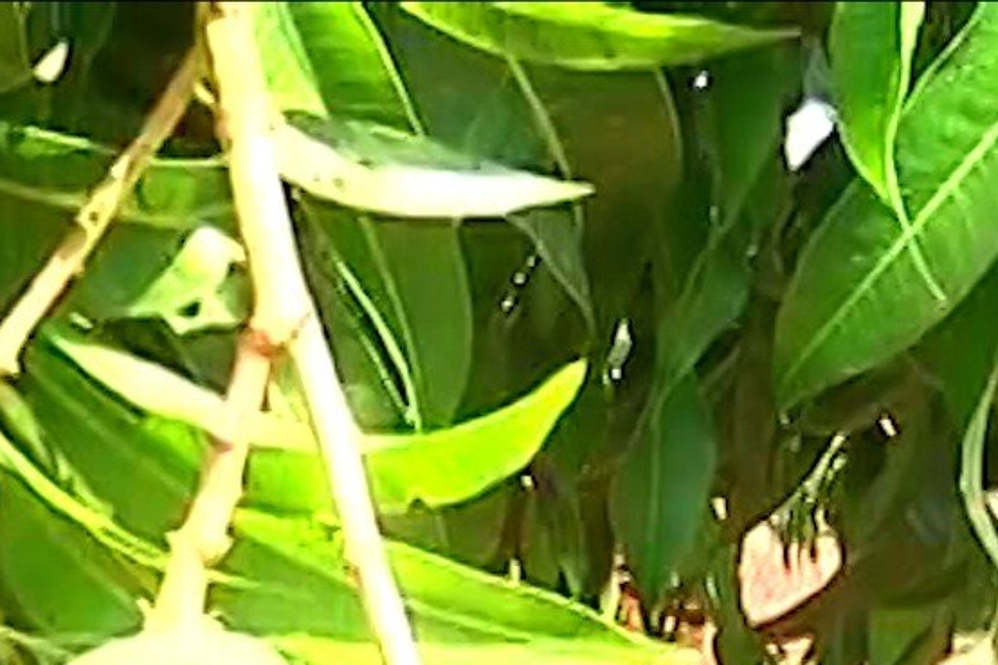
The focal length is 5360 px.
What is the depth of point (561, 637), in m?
1.427
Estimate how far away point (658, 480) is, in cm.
184.2
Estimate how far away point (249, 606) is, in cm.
139.5
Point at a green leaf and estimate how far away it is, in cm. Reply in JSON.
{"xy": [314, 584], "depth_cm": 139.3}
